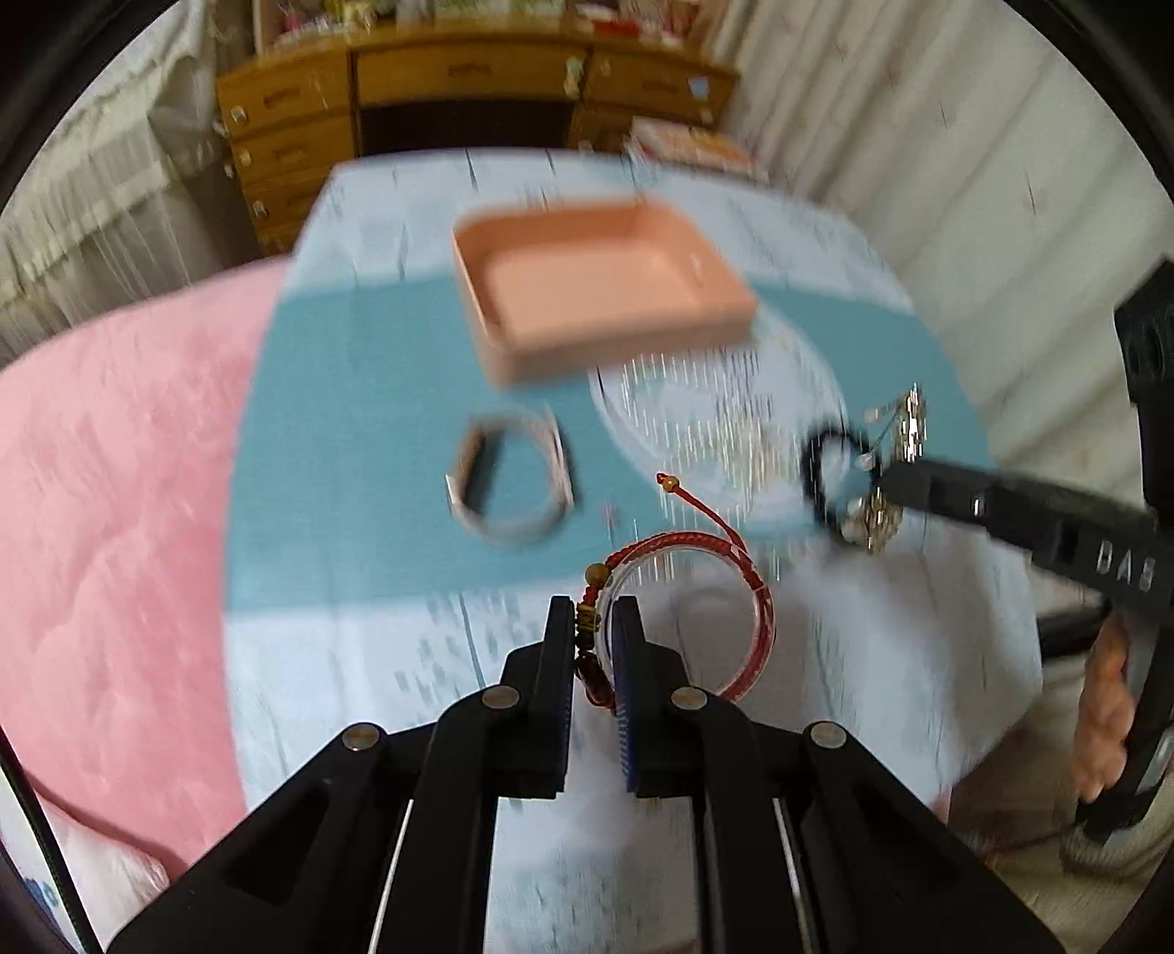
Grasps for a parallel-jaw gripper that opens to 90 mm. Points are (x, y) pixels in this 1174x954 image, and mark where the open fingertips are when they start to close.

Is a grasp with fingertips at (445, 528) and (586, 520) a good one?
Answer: No

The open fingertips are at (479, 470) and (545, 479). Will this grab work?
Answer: No

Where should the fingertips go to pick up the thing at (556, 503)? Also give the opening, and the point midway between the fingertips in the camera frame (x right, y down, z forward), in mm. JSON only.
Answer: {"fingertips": [[437, 466], [587, 478]], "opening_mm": 80, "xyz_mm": [-38, -14, 234]}

